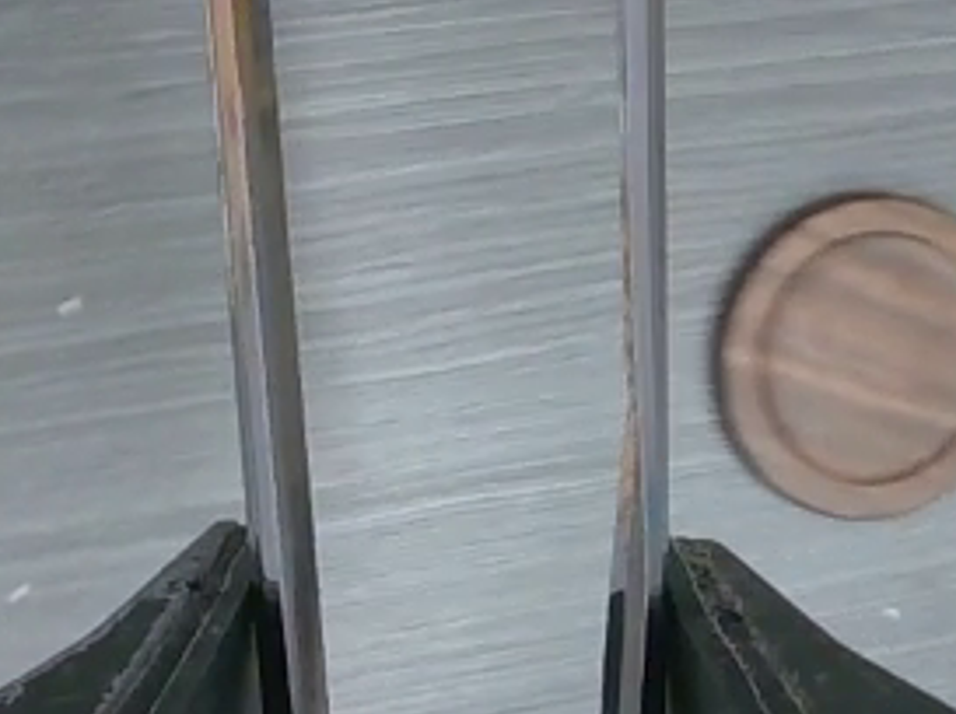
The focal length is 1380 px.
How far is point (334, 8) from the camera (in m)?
0.340
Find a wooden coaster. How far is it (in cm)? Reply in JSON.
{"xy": [873, 323], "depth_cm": 37.5}
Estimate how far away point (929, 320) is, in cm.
37.8
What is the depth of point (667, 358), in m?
0.366
